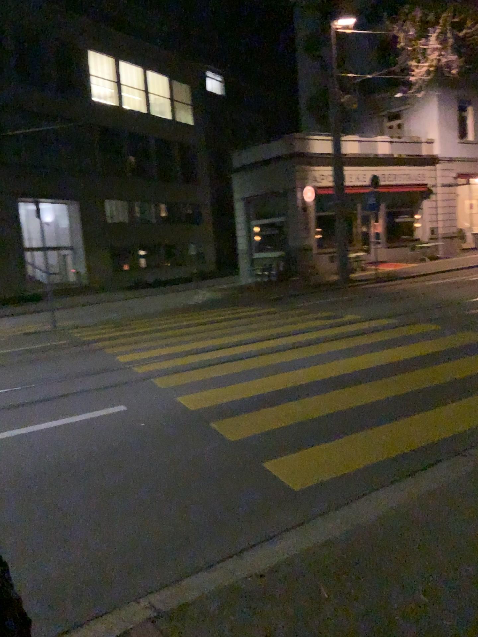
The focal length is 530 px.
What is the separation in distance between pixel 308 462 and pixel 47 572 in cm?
202

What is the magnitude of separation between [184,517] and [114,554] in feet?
1.75

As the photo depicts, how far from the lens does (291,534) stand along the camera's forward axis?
3.17 metres

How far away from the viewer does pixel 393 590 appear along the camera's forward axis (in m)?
2.49

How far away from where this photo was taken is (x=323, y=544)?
117 inches

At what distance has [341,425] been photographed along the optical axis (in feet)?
15.9

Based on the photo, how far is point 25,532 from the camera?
11.2ft

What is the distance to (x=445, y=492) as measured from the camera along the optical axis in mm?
3510

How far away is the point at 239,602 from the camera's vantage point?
2508 mm

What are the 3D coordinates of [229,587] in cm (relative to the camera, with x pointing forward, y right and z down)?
(263, -4, 136)

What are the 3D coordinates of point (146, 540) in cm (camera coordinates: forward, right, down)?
(327, -56, 140)

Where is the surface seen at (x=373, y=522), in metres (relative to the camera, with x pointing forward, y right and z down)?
(3.19, 0.81, 1.26)

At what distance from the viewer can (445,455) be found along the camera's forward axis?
4141 mm

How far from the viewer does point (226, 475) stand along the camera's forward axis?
4066mm
